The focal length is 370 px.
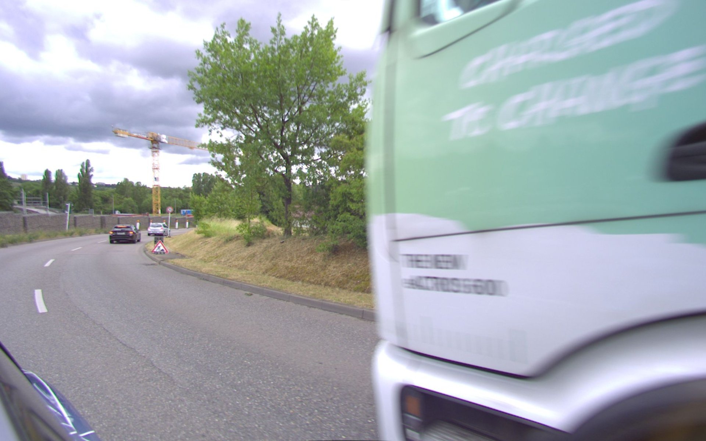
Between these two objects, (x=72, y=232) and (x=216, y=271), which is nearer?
(x=216, y=271)

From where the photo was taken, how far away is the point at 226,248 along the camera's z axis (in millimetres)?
15762

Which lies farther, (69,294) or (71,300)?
(69,294)

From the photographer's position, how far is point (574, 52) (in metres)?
1.30

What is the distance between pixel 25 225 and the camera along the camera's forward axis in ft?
94.9

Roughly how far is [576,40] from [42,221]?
134 ft

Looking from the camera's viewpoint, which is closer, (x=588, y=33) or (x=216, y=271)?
(x=588, y=33)

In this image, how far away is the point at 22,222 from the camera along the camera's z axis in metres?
28.9

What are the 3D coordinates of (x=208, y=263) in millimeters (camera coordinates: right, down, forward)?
(-5503, 1695, 14530)

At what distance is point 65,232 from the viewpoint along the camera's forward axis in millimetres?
34882

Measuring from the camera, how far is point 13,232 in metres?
27.1

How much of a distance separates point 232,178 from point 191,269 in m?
6.37

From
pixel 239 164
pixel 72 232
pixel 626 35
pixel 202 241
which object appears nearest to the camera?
pixel 626 35

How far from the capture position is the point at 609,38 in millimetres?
1200

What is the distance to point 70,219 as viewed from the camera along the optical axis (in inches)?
1481

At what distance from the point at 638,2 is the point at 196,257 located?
1743cm

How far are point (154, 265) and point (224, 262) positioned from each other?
4.06 m

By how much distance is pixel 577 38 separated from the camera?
1257 millimetres

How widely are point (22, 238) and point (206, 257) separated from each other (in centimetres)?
1813

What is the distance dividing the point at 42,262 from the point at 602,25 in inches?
832

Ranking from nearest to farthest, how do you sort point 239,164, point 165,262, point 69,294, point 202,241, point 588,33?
point 588,33
point 69,294
point 165,262
point 239,164
point 202,241

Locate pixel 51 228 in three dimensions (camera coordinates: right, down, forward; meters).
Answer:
(-26.81, 0.78, 33.21)

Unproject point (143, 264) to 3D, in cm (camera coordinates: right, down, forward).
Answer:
(-913, 196, 1646)
